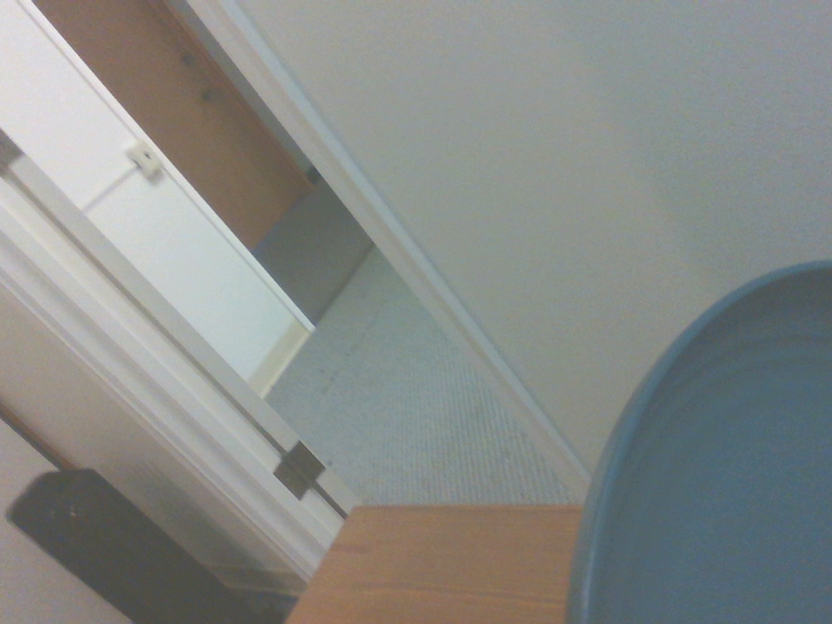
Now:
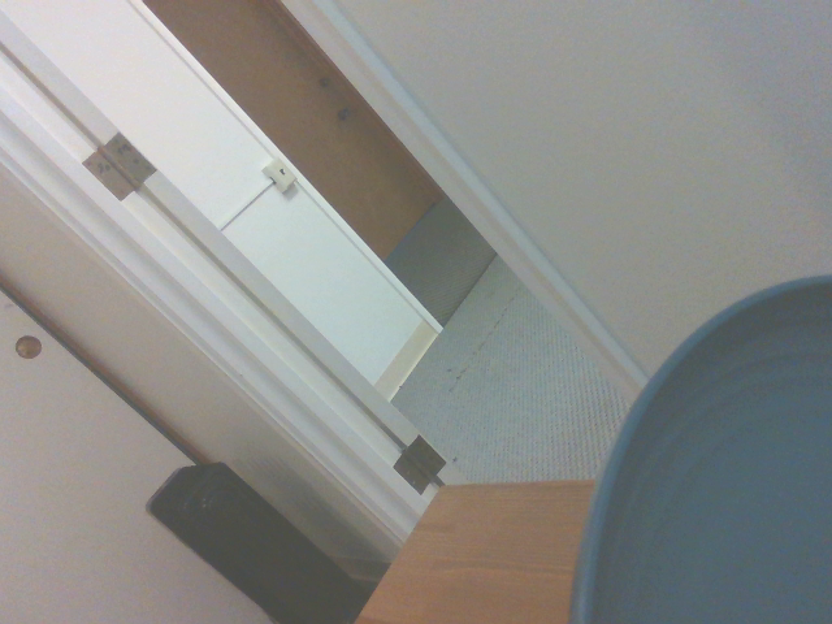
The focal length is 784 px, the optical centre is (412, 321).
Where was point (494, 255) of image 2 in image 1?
[367, 256]
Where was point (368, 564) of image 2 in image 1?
[242, 572]
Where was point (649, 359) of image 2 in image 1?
[537, 381]
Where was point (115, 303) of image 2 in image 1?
out of view
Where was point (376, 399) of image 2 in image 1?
[257, 404]
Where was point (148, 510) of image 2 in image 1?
[8, 518]
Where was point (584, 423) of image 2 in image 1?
[456, 427]
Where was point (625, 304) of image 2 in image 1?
[519, 332]
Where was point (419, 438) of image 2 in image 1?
[299, 444]
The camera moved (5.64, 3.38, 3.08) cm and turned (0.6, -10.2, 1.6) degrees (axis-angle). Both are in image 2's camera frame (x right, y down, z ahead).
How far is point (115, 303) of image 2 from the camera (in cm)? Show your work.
In image 1: out of view, so can't triangulate
Estimated depth ≈ 161.7 cm
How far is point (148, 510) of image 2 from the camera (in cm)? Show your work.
In image 1: (8, 518)
Lens distortion: small
Corrected for the turn = (8, 518) rotated by (-0.6, 10.2, -1.6) degrees = (176, 521)
Disparity in x = 176 - 148 = 28 px
Pixels from centre = 176 - 412 = -236 px
Depth = (focal length × move right - pixels from centre × move ahead) / disparity = (784 × 5.64 - (-236) × 3.08) / 28 = (4421.76 - (-726.88)) / 28 = 5148.64 / 28 = 183.9 cm
